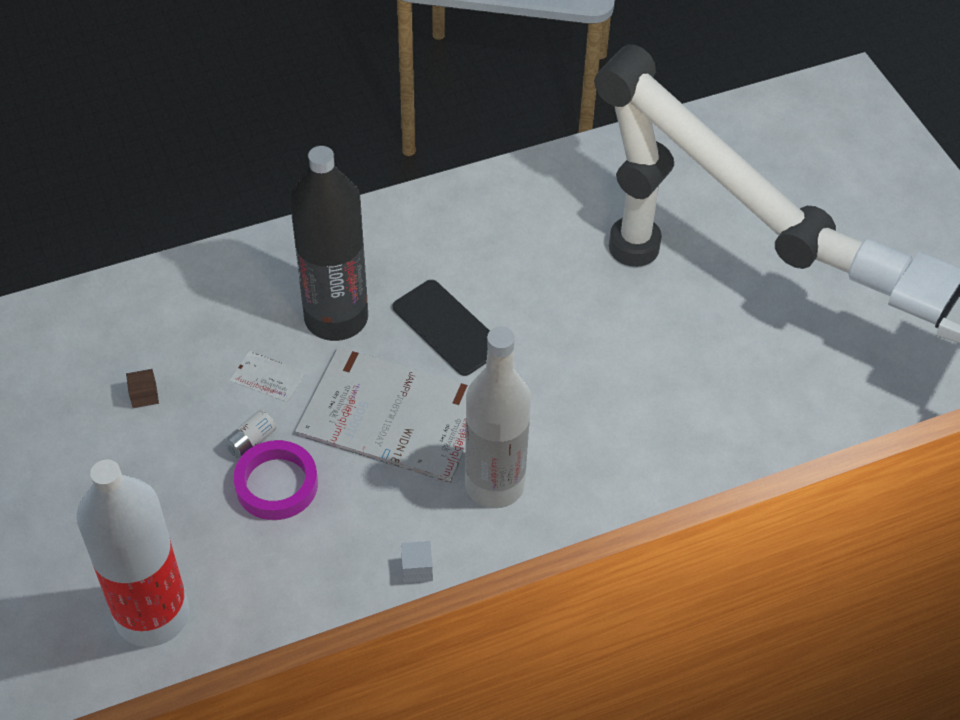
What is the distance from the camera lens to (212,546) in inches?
74.79

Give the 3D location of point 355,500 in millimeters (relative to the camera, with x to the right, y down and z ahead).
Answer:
(-156, 176, 1942)

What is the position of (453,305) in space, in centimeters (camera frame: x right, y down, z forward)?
(-3.6, -7.4, 212.0)

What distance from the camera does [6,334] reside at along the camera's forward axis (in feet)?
6.855

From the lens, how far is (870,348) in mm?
2097

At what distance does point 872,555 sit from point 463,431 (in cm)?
68.4

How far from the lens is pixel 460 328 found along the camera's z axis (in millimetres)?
2097

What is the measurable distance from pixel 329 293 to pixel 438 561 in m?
0.380

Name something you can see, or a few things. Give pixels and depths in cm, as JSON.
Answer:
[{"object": "bottle", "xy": [329, 249], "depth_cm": 194.1}]

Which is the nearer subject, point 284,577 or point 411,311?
point 284,577

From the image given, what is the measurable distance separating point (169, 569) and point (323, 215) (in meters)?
0.470

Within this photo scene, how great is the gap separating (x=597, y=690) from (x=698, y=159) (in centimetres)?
77.9

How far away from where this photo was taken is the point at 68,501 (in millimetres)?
1935

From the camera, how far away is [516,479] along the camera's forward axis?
1.902 m

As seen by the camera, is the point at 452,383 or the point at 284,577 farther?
the point at 452,383

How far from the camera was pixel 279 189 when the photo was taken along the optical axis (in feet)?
10.912

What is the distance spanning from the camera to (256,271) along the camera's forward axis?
2.162 meters

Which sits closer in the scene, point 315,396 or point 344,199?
point 344,199
